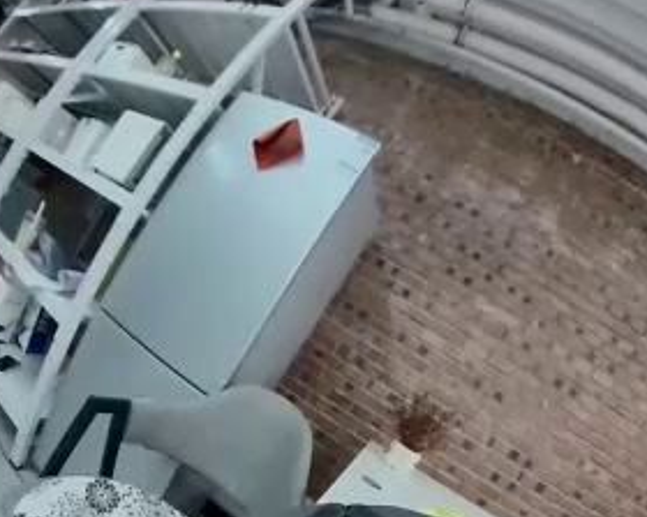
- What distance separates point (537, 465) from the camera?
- 112.3 cm.
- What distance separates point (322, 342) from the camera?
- 147.4 cm.
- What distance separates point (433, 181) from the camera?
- 162.8 cm.
